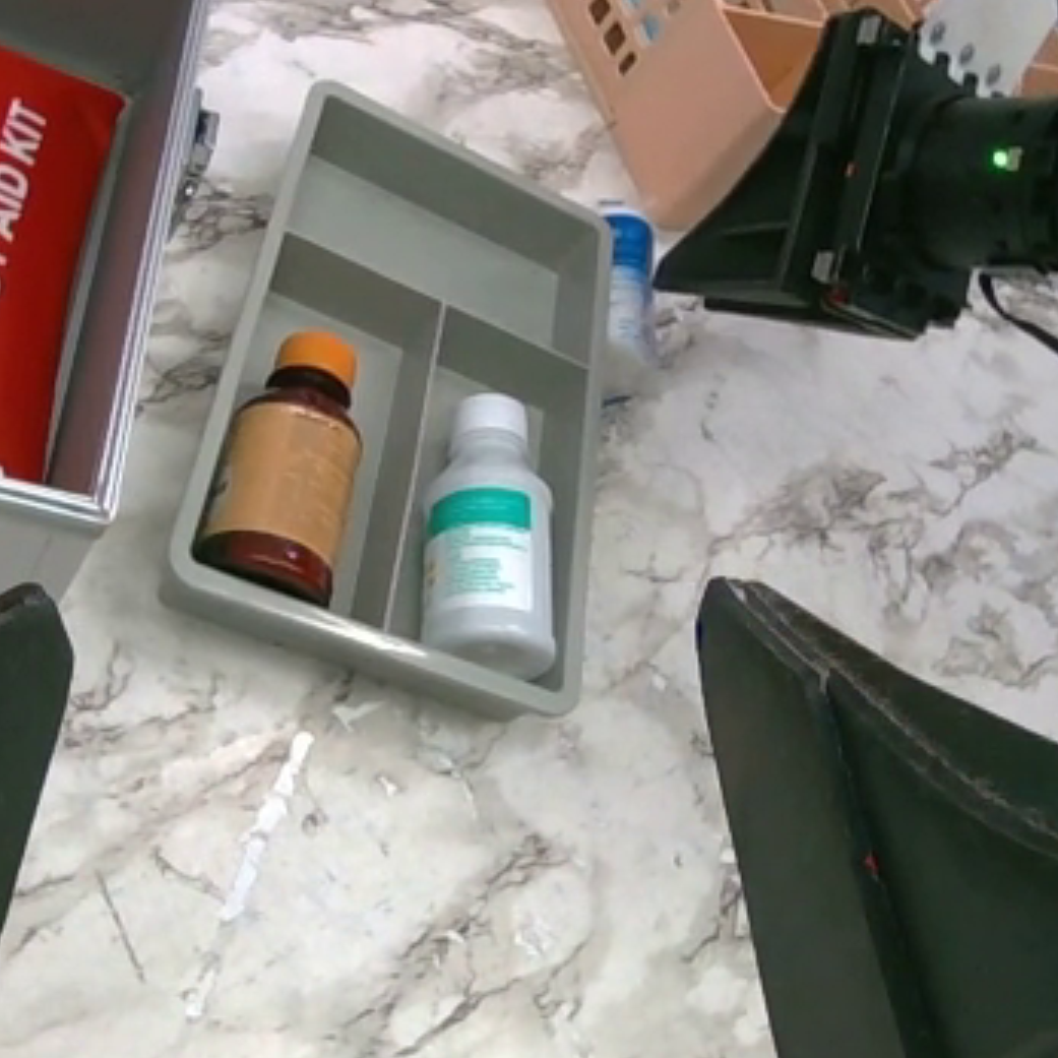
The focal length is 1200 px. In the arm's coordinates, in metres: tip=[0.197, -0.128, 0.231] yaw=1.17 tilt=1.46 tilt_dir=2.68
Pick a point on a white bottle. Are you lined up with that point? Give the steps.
White bottle: at (489, 535)
Where the gripper would land if it went straight down: (41, 935)
Error right in the picture ≈ 0.116 m
Error up in the picture ≈ 0.128 m
Picture right, in the arm's axes = (cos(yaw), sin(yaw)) = (cos(1.17), sin(1.17)) = (0.390, 0.921)
Picture up, in the arm's axes = (-sin(yaw), cos(yaw)) = (-0.921, 0.390)
Move = error right × picture right + error up × picture up = 0.116 × (0.390, 0.921) + 0.128 × (-0.921, 0.390) = (-0.073, 0.157) m
Target = tip + move = (0.197, -0.128) + (-0.073, 0.157) = (0.124, 0.029) m
Distance to move = √((-0.073)² + 0.157²) = 0.173 m
Lined up (within 0.02 m)? 0.173 ≥ 0.02, so no
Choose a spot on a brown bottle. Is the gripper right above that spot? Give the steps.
Brown bottle: at (282, 474)
Where the gripper would land if it went straight down: (41, 935)
Error right in the picture ≈ 0.042 m
Error up in the picture ≈ 0.129 m
Picture right, in the arm's axes = (cos(yaw), sin(yaw)) = (cos(1.17), sin(1.17)) = (0.390, 0.921)
Picture up, in the arm's axes = (-sin(yaw), cos(yaw)) = (-0.921, 0.390)
Move = error right × picture right + error up × picture up = 0.042 × (0.390, 0.921) + 0.129 × (-0.921, 0.390) = (-0.102, 0.089) m
Target = tip + move = (0.197, -0.128) + (-0.102, 0.089) = (0.095, -0.039) m
Distance to move = √((-0.102)² + 0.089²) = 0.135 m
Lined up (within 0.02 m)? 0.135 ≥ 0.02, so no
